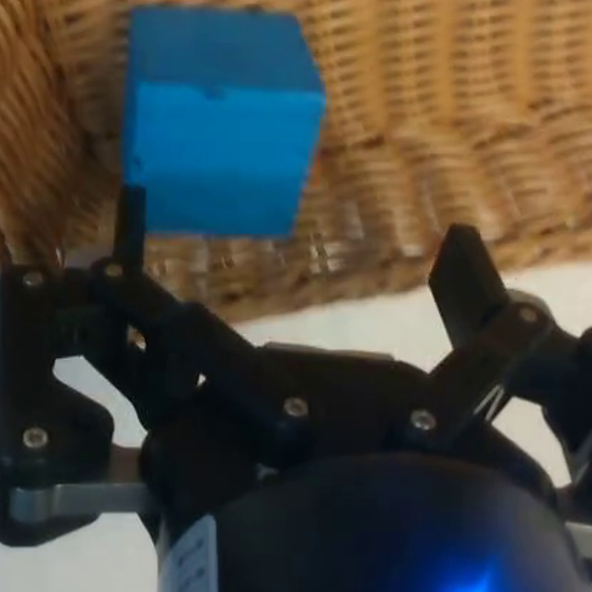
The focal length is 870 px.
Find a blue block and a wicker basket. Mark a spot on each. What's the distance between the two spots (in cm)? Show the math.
Blue block: at (222, 82), depth ≈ 23.0 cm
Wicker basket: at (478, 95), depth ≈ 29.3 cm
Difference in the image plane ≈ 9.0 cm
Depth difference = 29.3 − 23.0 = 6.3 cm
Distance = √(difference in the image plane² + depth difference²) = √(9.0² + 6.3²) = 11.0 cm
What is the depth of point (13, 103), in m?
0.26
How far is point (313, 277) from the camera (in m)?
0.29
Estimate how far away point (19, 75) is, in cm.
26.4
